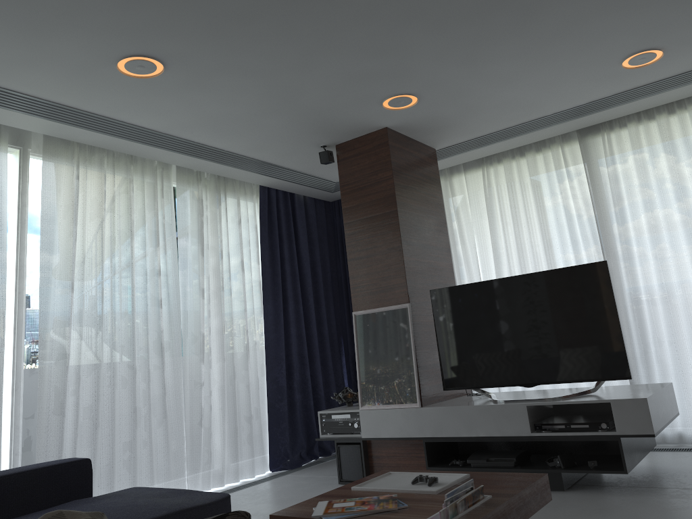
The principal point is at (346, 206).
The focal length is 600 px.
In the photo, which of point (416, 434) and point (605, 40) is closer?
point (605, 40)

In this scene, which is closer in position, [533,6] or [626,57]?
[533,6]

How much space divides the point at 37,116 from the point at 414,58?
238cm

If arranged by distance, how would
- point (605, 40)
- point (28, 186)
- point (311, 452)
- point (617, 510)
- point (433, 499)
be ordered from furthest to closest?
point (311, 452) → point (28, 186) → point (605, 40) → point (617, 510) → point (433, 499)

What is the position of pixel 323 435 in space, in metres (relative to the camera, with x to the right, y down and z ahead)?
(-0.17, 1.74, 4.52)

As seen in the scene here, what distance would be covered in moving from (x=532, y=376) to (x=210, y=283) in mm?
2687

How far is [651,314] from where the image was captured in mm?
4623

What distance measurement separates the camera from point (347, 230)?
4.65 meters

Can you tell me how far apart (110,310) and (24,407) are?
2.57 ft

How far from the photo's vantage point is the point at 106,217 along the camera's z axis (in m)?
4.39

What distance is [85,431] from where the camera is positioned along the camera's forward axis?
389 cm

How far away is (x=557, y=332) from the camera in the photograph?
375cm

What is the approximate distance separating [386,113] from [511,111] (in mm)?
993

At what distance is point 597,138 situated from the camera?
5076mm

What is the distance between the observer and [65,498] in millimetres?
3105

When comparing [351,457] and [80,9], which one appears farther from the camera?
[351,457]

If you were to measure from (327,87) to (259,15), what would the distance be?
3.04ft

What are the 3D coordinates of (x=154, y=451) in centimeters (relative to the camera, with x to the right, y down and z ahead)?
(-137, 175, 426)

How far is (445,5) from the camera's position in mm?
3030

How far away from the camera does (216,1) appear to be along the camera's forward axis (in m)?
2.79

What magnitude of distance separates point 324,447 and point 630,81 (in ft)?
13.4

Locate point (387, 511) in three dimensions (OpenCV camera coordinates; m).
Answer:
(0.15, 1.08, 2.12)

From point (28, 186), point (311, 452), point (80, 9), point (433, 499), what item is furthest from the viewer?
point (311, 452)
